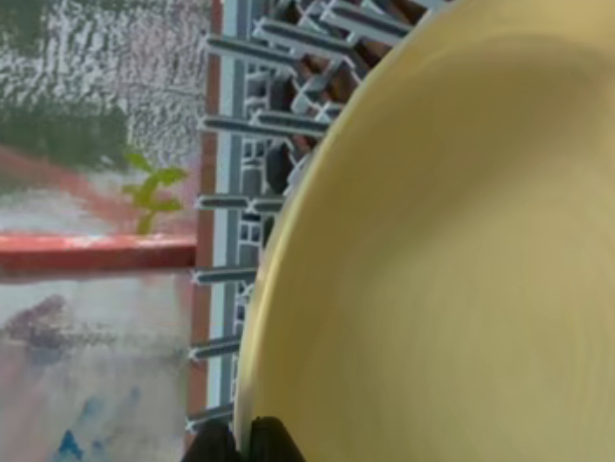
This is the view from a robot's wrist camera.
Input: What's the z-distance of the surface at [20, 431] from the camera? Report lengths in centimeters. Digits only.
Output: 44.4
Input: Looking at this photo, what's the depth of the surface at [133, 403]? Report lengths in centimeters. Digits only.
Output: 52.2
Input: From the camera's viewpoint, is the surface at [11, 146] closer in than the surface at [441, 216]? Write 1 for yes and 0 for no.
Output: 0
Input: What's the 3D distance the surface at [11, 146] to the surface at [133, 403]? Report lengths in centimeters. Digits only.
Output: 26.3
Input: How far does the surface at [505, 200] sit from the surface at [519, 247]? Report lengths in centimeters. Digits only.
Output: 1.4
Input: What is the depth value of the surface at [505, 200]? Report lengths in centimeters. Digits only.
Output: 15.3
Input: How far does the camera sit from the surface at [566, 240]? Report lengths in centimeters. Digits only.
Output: 16.3
